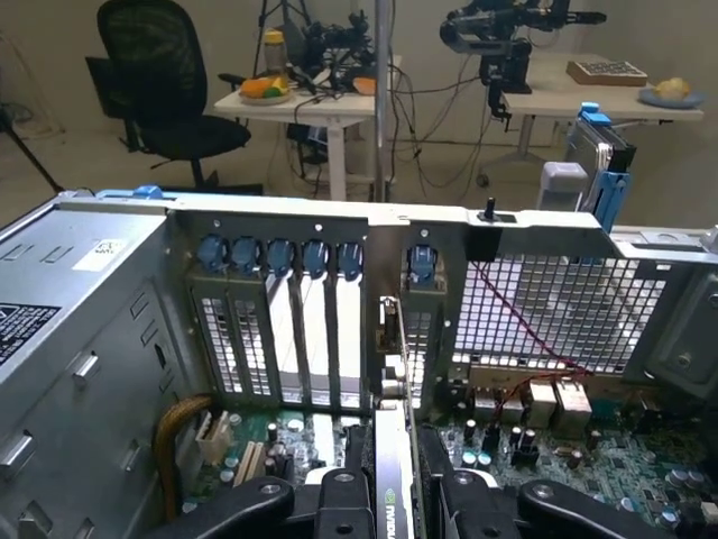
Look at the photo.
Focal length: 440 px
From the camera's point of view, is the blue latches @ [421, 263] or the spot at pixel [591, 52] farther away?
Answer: Looks like the spot at pixel [591, 52].
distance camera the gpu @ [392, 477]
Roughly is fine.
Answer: It's about 0.11 meters away.
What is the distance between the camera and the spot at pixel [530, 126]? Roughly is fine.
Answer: Close to 2.79 meters.
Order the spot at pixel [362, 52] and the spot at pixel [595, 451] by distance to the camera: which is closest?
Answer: Pretty sure it's the spot at pixel [595, 451].
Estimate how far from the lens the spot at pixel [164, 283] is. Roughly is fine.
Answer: It's roughly 0.24 meters from the lens.
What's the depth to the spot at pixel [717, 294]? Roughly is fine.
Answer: About 0.23 meters.
